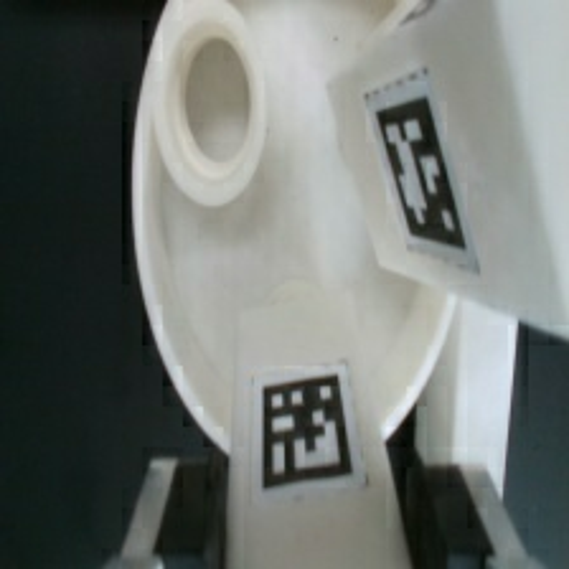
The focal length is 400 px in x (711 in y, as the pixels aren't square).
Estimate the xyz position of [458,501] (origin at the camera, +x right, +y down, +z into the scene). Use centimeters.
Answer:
(2.9, 2.1, 6.8)

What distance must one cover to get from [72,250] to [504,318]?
15.0 centimetres

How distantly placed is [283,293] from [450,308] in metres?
0.057

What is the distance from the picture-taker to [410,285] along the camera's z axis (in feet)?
0.483

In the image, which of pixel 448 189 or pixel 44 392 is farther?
pixel 44 392

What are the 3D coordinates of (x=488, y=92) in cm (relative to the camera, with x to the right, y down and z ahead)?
(3.1, -1.6, 6.2)

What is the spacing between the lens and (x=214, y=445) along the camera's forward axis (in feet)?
0.535

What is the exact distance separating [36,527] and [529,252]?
178 mm

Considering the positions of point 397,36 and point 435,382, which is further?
point 435,382

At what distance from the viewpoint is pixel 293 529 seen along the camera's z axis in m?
0.068

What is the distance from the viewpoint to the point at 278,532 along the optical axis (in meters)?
0.068

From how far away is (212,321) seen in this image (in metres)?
0.143

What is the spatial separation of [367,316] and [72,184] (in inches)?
4.28

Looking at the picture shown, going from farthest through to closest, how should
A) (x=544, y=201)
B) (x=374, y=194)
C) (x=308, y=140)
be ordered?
1. (x=308, y=140)
2. (x=374, y=194)
3. (x=544, y=201)

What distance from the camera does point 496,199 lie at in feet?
0.229

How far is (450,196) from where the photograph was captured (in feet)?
0.268

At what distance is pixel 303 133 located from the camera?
13.7 cm

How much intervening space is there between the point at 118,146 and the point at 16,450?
79mm

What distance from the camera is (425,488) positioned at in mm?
70

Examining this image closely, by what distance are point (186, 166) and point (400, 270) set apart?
0.065 metres

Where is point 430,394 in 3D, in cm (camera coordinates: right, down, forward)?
(5.7, 2.6, 16.2)

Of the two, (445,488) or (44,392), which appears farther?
(44,392)

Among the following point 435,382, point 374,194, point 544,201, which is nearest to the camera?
point 544,201
